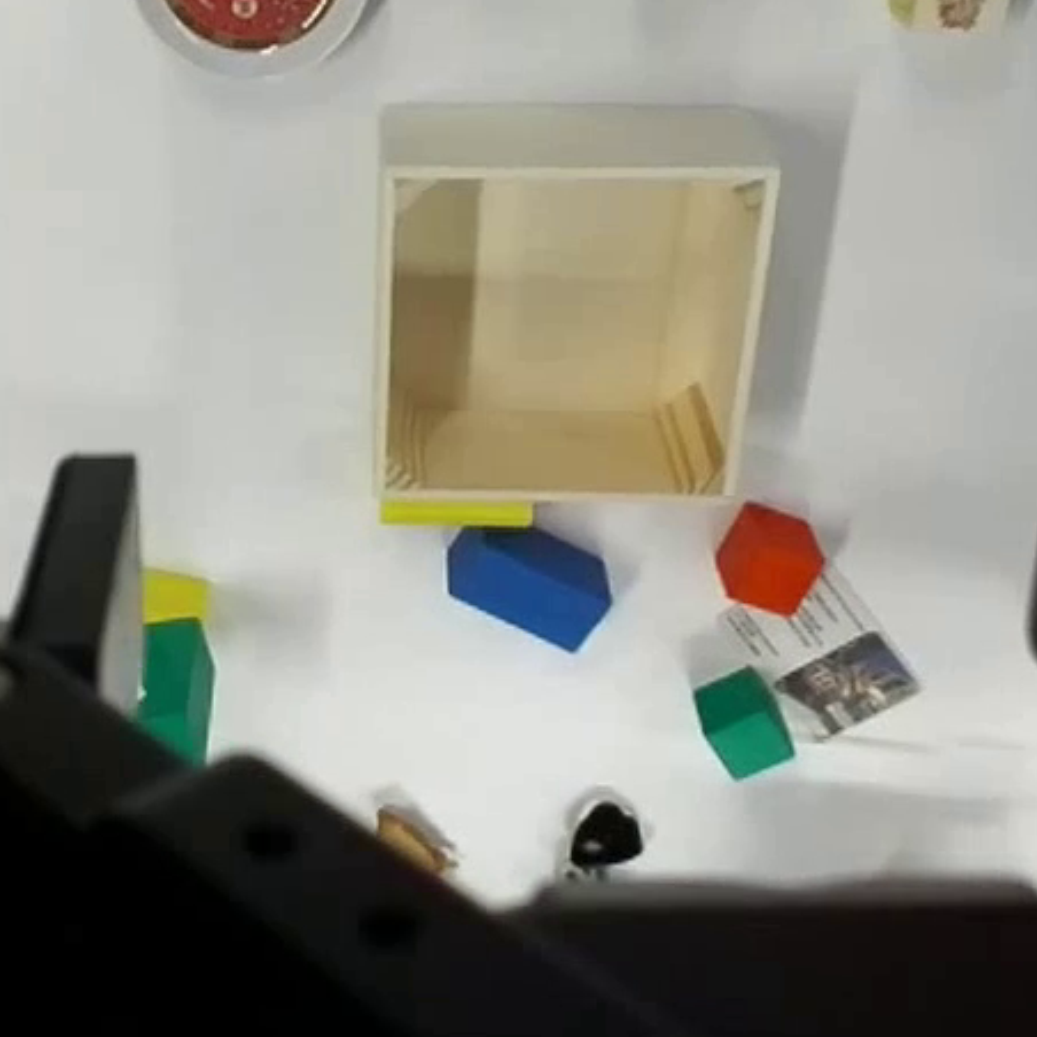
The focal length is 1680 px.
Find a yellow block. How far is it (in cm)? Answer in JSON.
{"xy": [189, 588], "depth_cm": 70.8}
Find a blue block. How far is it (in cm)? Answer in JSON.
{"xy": [526, 577], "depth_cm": 66.9}
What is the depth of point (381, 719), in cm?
74.1
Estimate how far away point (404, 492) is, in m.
0.61
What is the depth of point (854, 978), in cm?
8.9
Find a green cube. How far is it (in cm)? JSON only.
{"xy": [739, 721], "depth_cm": 69.7}
